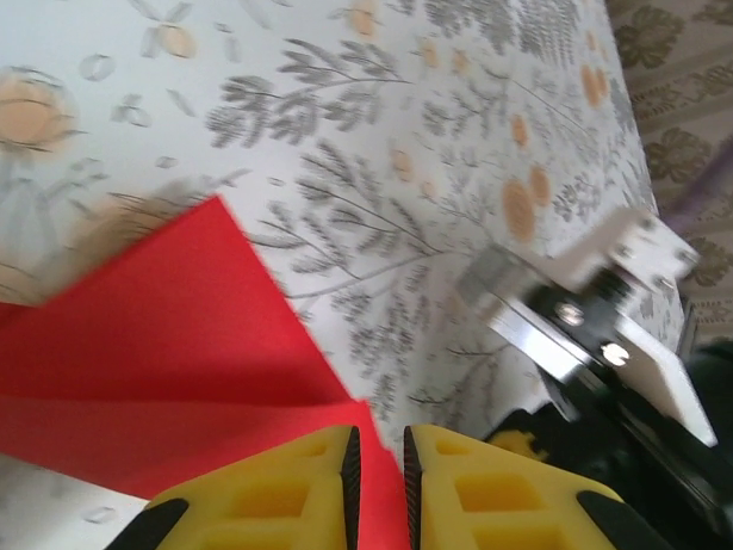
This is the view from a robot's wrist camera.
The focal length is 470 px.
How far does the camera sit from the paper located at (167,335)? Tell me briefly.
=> The paper located at (167,335) has a depth from the camera of 11.9 cm.
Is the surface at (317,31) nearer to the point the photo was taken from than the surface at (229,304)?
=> no
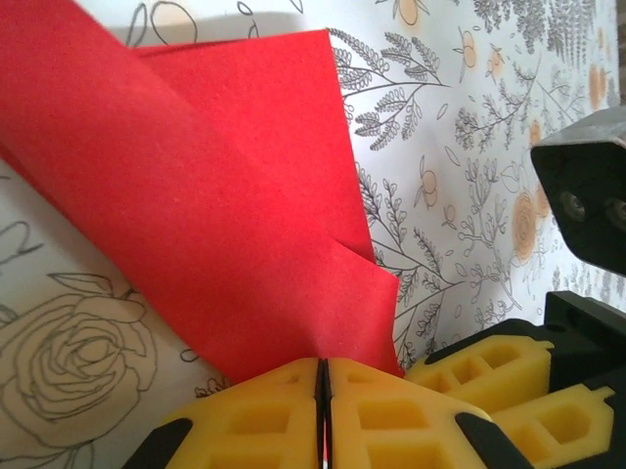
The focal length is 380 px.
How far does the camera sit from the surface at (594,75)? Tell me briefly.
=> The surface at (594,75) has a depth from the camera of 33.7 cm.
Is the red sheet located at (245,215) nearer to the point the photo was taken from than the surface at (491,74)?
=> yes
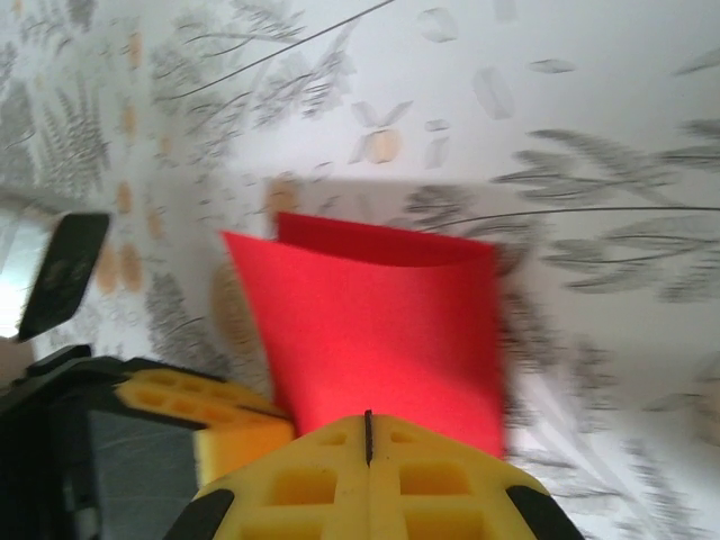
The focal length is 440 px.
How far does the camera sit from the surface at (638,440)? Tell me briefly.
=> The surface at (638,440) has a depth from the camera of 9.2 cm.
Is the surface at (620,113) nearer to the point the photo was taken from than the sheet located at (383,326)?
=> yes
